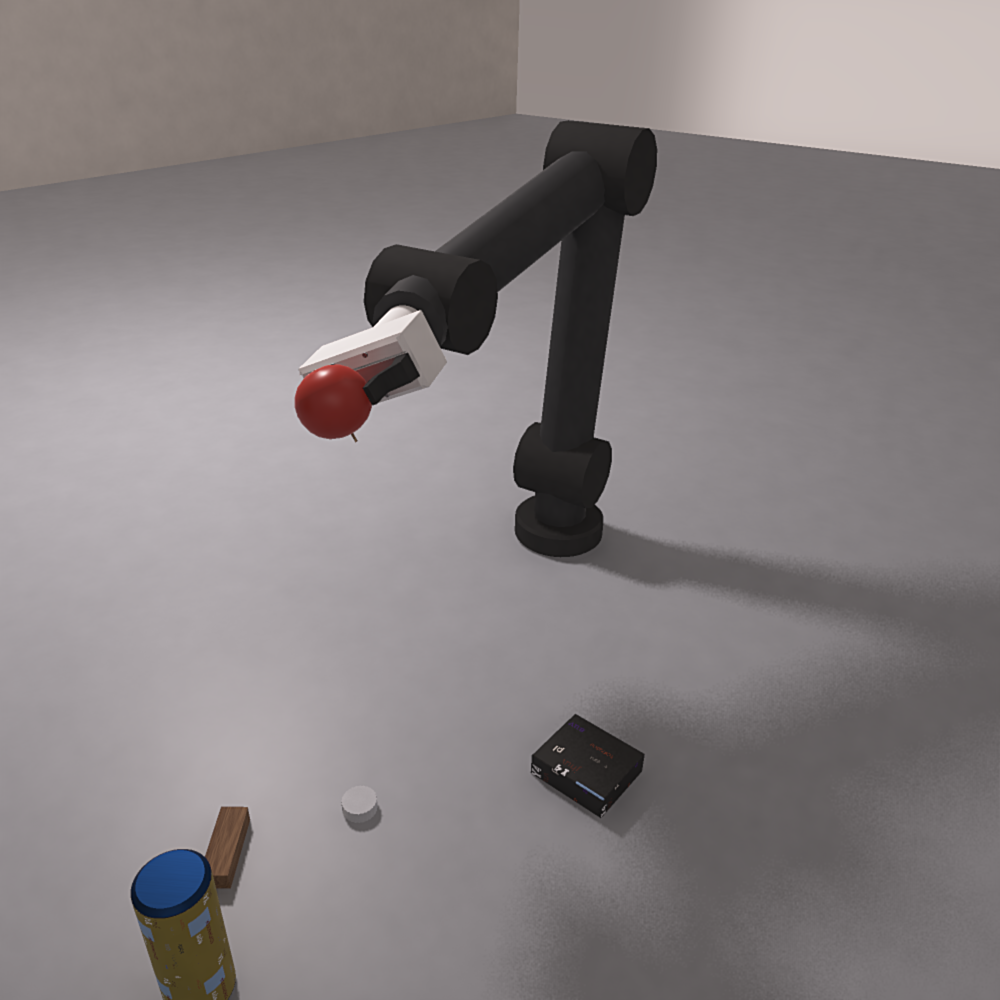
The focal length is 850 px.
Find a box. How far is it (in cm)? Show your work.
Position in the image: (587, 764)
Edge pixels: (549, 738), (626, 788)
Size in pixels = √((626 - 549)² + (788 - 738)²) = 92 px
Actual size ≈ 8.7 cm
Depth = focal length × actual size / size in pixels = 850 × 8.7 / 92 = 80.4 cm
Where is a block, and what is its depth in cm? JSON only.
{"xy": [227, 844], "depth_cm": 74.4}
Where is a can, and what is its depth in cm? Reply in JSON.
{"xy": [183, 927], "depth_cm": 57.7}
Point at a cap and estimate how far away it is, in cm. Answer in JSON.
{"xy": [359, 804], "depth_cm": 79.1}
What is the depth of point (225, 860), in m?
0.731
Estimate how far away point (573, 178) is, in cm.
93.5
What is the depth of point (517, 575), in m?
1.127
